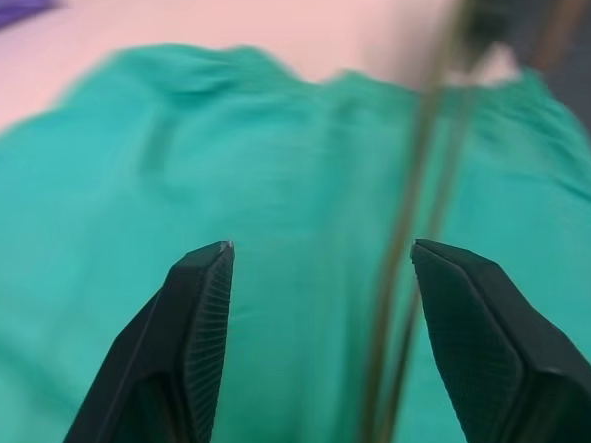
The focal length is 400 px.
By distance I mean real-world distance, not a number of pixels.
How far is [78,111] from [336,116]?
170mm

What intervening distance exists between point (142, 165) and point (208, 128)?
47 mm

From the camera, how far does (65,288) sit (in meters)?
0.180

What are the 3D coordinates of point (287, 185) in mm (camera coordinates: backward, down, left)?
(-213, -19, 4)

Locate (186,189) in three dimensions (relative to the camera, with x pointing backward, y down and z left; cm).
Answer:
(-21.1, -1.7, 5.9)

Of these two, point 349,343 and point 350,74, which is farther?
point 350,74

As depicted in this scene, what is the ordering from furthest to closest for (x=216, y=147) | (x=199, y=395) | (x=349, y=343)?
(x=216, y=147) → (x=349, y=343) → (x=199, y=395)

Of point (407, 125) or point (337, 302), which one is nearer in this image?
point (337, 302)

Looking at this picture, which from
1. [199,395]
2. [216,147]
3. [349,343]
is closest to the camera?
[199,395]

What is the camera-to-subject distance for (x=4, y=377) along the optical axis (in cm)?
15.8

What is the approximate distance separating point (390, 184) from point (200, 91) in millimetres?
149

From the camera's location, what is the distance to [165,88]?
26.8 centimetres

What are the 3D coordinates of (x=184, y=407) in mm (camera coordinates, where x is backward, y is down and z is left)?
(-63, 30, 18)

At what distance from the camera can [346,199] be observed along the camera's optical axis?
20.2 centimetres

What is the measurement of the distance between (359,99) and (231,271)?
18.9cm

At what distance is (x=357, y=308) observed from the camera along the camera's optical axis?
17.0 cm

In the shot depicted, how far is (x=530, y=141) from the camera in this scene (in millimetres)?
237

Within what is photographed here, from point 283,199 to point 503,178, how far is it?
0.388 ft

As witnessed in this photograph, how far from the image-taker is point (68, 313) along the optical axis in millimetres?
172

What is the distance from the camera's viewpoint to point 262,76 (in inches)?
10.85

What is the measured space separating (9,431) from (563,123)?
330 mm

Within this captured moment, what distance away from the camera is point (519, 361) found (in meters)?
0.060

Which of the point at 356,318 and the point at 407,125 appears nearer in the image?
the point at 356,318
